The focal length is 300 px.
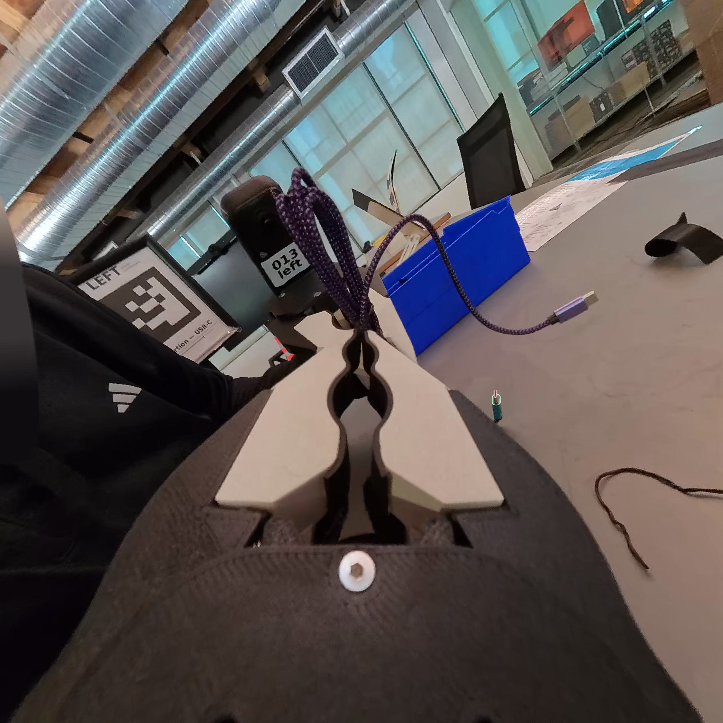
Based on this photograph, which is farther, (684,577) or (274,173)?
(274,173)

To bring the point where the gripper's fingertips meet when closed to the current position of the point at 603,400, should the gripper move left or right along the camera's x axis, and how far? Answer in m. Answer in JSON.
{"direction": "right", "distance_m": 0.162}

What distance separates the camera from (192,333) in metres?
0.79

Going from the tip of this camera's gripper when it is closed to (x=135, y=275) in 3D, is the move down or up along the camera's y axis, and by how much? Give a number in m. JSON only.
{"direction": "up", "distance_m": 0.192}

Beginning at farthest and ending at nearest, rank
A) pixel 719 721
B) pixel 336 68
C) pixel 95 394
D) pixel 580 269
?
pixel 336 68 → pixel 580 269 → pixel 95 394 → pixel 719 721

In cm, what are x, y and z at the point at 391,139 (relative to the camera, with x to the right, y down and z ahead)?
(45.8, -339.1, 464.1)

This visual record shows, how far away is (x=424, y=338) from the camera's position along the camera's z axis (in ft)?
1.51

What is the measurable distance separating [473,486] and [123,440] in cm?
29.7

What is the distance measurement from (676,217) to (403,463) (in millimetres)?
436

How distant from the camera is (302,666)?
4.0 centimetres

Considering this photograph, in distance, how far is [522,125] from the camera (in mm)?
4240

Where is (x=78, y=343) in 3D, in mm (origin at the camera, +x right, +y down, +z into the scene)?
(-266, -16, 286)

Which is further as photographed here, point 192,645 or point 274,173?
point 274,173

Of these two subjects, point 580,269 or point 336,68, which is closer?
point 580,269

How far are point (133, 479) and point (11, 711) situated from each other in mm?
125

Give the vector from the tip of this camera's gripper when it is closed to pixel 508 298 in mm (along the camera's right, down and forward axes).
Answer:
(204, -74, 271)

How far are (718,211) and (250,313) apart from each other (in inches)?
157.02

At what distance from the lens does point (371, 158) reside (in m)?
4.71

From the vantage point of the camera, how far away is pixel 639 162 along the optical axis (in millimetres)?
500

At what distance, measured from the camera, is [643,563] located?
0.13 meters

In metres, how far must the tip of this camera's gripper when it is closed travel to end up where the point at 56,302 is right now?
0.31

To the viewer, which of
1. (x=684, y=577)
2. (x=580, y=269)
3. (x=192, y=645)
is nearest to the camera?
(x=192, y=645)

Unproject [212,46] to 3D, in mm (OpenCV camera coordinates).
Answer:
(-1210, -2562, 2470)

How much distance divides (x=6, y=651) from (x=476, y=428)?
268mm

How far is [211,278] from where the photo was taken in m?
3.74

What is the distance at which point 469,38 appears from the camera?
3979mm

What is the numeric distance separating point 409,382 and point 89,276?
2.857 feet
